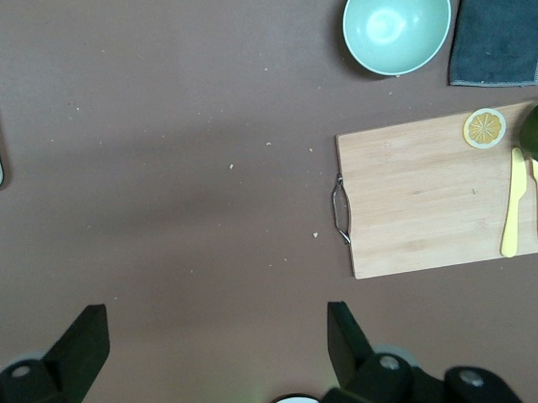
How wide must the gripper open to fit around the slice located at 486,123, in centimeters? A rough figure will do. Say it as you would aloud.
Six centimetres.

Please tell me the depth of the slice located at 486,123 as seen from the camera. Use centimeters. A rough figure will do. Say it as you would aloud.
Fifty-three centimetres.

